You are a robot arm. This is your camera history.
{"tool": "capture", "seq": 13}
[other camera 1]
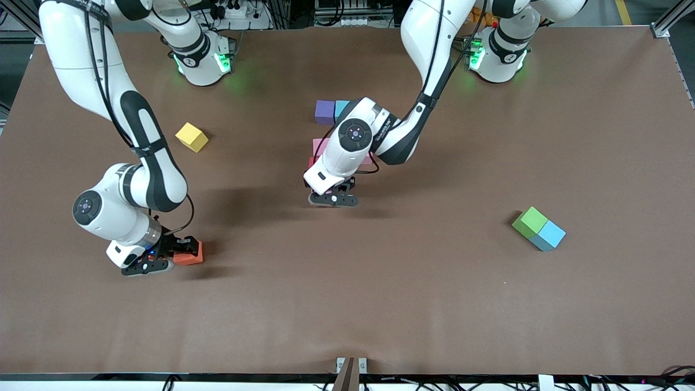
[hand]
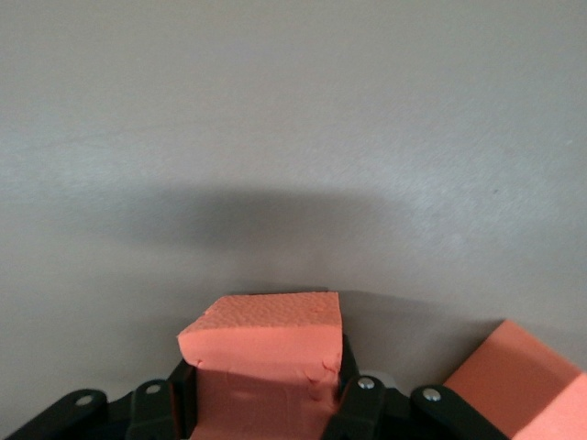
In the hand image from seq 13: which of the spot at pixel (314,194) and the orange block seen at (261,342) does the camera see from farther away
the spot at pixel (314,194)
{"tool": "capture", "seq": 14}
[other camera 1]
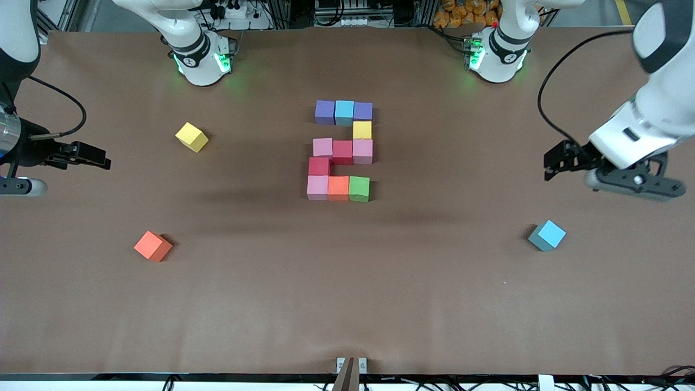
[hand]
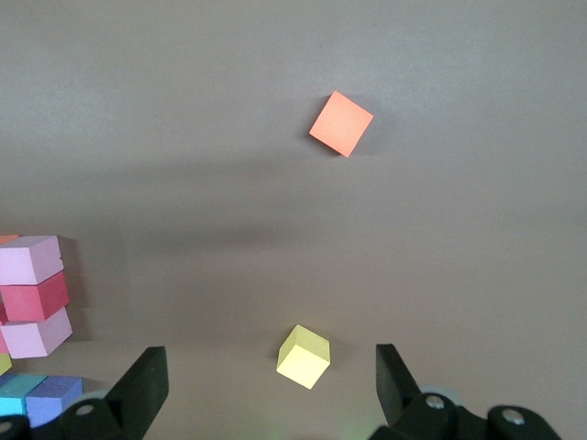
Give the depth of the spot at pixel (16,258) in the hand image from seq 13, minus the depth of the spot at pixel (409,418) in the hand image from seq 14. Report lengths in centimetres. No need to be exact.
12 cm
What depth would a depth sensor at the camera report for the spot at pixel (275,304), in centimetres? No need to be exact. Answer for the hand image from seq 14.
59 cm
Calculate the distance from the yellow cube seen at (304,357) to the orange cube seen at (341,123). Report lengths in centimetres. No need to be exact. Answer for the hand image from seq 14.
35 cm
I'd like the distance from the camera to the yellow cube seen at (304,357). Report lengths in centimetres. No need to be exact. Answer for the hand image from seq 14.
55 cm
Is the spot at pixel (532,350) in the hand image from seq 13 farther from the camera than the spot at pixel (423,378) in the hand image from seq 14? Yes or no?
no
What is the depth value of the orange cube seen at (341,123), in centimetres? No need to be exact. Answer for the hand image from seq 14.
45 cm
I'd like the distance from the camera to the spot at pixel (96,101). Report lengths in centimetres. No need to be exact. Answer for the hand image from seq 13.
20 cm
